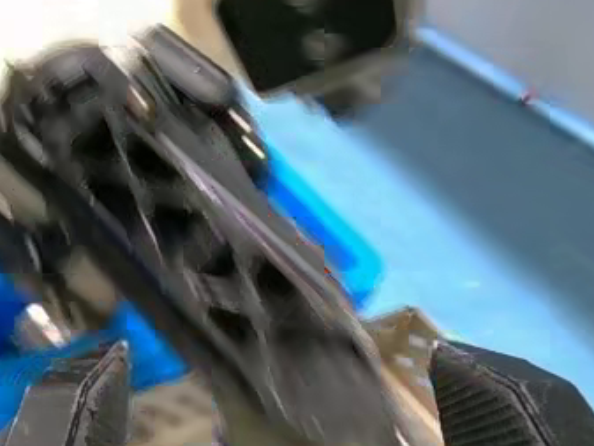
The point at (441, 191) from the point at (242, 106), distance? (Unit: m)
My estimate is 0.409 m.
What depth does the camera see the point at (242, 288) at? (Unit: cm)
Estimated at 9.8 cm.
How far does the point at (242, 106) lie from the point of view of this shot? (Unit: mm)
Estimated at 135 mm.
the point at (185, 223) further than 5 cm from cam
Yes.
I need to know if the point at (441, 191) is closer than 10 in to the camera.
No.
